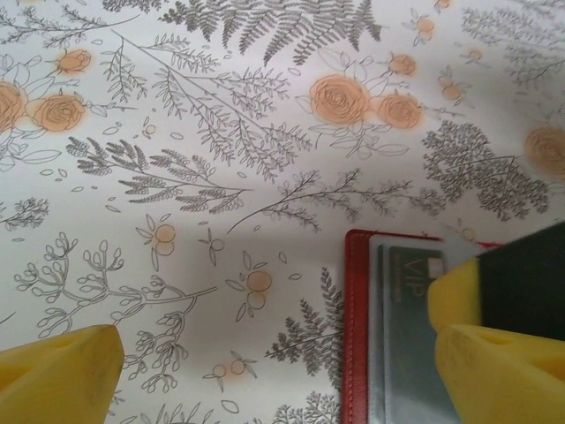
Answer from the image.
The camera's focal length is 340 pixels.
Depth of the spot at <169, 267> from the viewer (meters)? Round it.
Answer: The spot at <169, 267> sits about 0.18 meters away.
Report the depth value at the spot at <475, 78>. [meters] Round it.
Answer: Close to 0.24 meters.
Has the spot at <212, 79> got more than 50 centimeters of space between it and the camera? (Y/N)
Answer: N
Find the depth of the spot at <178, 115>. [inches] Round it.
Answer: 8 inches from the camera.
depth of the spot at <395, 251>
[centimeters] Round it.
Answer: It's roughly 19 centimeters from the lens.
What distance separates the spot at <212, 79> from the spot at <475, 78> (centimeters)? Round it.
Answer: Somewhere around 18 centimeters.
